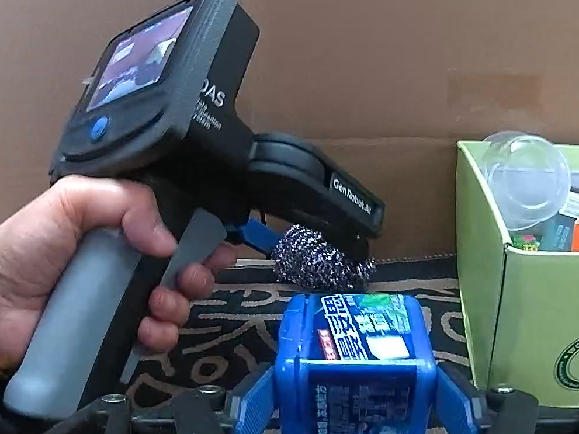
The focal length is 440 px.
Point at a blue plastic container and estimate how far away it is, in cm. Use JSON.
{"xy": [353, 378], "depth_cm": 12.0}
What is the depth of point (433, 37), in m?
0.243
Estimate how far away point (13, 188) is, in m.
0.317
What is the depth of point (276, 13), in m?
0.242
